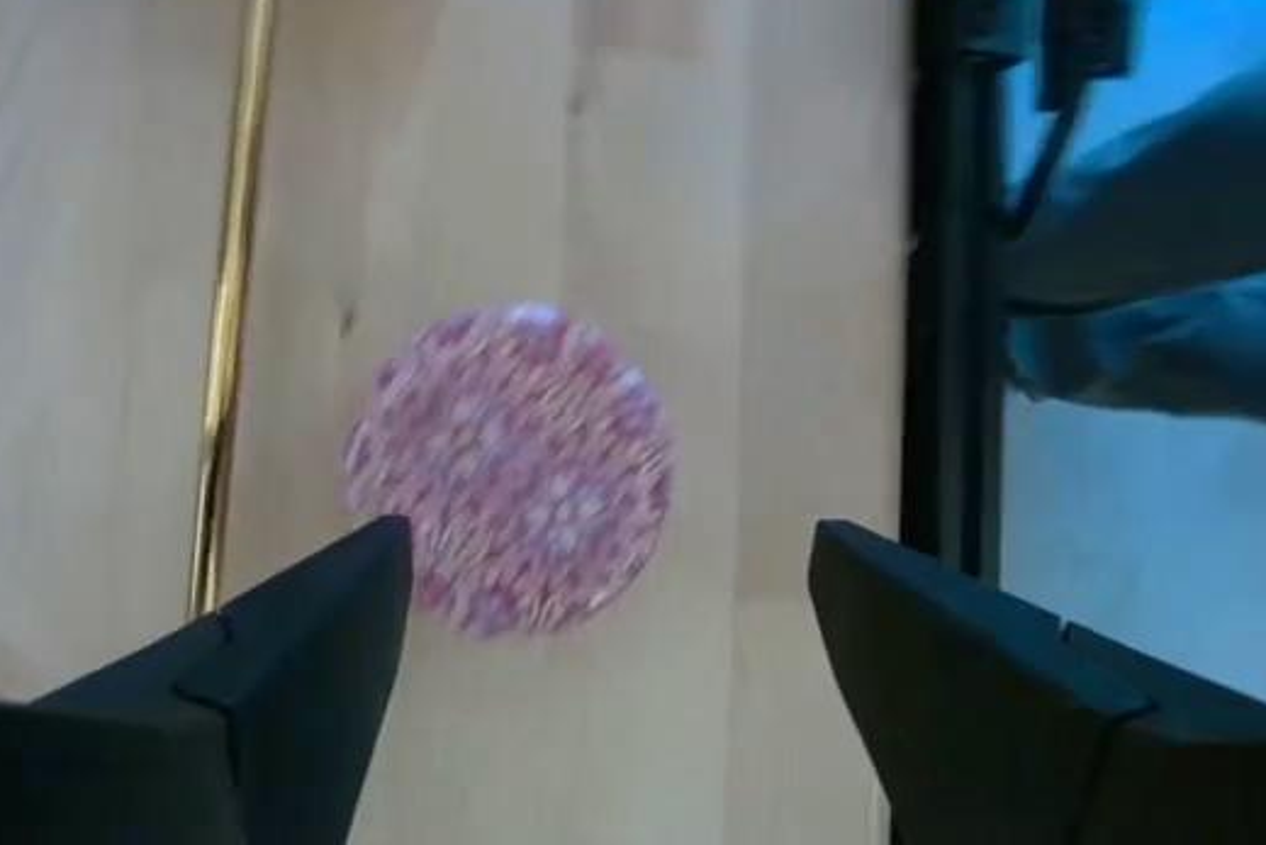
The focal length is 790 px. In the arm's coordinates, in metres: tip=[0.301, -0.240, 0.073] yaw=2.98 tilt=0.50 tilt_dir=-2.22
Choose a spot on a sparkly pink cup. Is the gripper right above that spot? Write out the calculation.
Sparkly pink cup: pixel (510, 466)
Going straight down, the gripper lands at: (544, 536)
Offset right in the image ≈ -0.006 m
Offset up in the image ≈ 0.013 m
Image right, in the arm's axes = (cos(yaw), sin(yaw)) = (cos(2.98), sin(2.98)) = (-0.987, 0.161)
Image up, in the arm's axes = (-sin(yaw), cos(yaw)) = (-0.161, -0.987)
Move = offset right × image right + offset up × image up = -0.006 × (-0.987, 0.161) + 0.013 × (-0.161, -0.987) = (0.004, -0.014) m
Target = tip + move = (0.301, -0.240) + (0.004, -0.014) = (0.305, -0.254) m
Length of the move = √(0.004² + (-0.014)²) = 0.015 m
Lined up (within 0.02 m)? 0.015 < 0.02, so yes
